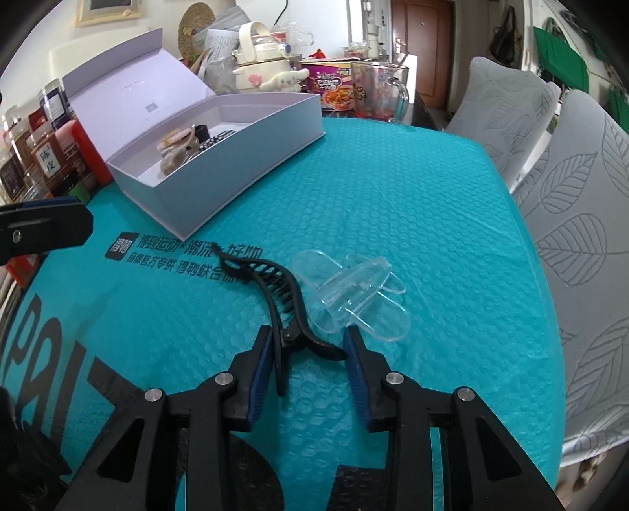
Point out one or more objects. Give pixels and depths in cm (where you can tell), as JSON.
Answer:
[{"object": "clear transparent plastic hair clip", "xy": [354, 293]}, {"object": "teal bubble-wrap mat", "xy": [393, 197], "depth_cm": 19.3}]

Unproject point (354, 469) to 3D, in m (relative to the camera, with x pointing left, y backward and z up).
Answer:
(-0.021, -0.084, -0.095)

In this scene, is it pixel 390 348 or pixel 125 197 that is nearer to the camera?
pixel 390 348

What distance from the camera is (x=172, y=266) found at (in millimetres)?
170

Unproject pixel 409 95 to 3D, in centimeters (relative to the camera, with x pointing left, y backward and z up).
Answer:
(-23.2, -41.8, 39.9)

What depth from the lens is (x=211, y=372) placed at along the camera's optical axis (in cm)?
11.9

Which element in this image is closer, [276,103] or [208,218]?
[208,218]

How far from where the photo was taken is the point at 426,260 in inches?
5.92

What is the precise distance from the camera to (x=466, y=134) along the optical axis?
20.24 inches

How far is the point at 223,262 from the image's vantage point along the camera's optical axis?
0.16 metres

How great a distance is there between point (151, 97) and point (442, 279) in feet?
1.54

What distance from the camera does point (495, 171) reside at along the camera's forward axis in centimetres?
19.6

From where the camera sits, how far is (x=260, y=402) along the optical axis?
0.255ft

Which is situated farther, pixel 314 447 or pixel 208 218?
pixel 208 218

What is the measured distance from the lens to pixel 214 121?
348 millimetres

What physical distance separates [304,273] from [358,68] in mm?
296

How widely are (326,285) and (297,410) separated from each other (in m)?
0.07

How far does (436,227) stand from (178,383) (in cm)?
20.6
